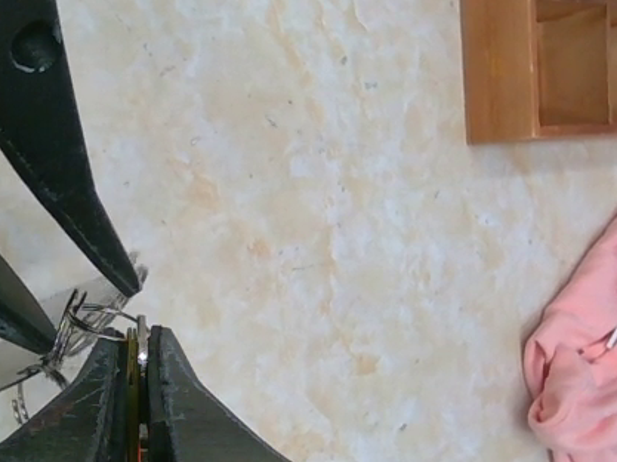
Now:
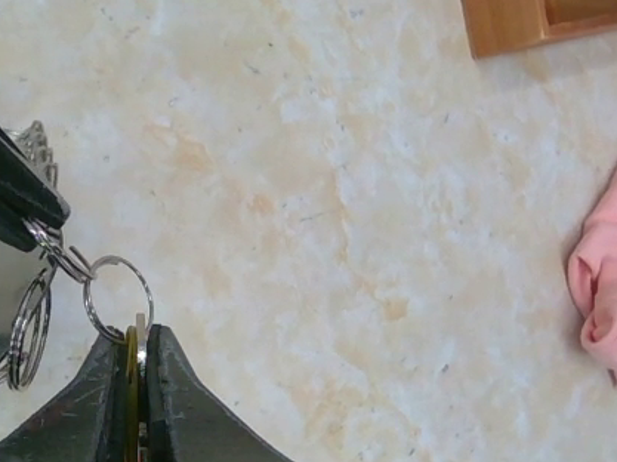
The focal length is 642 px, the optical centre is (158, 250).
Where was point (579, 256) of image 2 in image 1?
[536, 340]
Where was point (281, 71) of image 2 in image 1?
[296, 128]
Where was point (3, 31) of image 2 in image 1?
hidden
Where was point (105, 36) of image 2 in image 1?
[143, 70]
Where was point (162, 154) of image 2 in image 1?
[177, 188]
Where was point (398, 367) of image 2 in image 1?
[361, 420]
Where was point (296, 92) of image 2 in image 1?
[307, 149]
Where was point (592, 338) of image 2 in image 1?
[538, 418]
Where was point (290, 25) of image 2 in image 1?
[310, 87]
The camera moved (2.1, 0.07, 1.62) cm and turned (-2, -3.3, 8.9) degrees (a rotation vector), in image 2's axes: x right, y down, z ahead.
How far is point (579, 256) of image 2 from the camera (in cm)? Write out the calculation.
In image 1: (536, 340)
Lens distortion: small
With the camera's turn undone = (536, 340) rotated by (2, 3.3, -8.9) degrees = (594, 256)
Disparity in x = 594 - 579 = 15 px
Pixels from centre = 594 - 158 = 436 px
Depth = (focal length × move right - pixels from centre × move ahead) / disparity = (642 × 2.1 - 436 × 1.62) / 15 = (1348.2 - 706.32) / 15 = 641.88 / 15 = 42.8 cm
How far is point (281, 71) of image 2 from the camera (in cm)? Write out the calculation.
In image 1: (296, 128)
Lens distortion: small
With the camera's turn undone = (296, 128) rotated by (2, 3.3, -8.9) degrees = (313, 80)
Disparity in x = 313 - 281 = 32 px
Pixels from centre = 313 - 158 = 155 px
Depth = (focal length × move right - pixels from centre × move ahead) / disparity = (642 × 2.1 - 155 × 1.62) / 32 = (1348.2 - 251.1) / 32 = 1097.1 / 32 = 34.3 cm
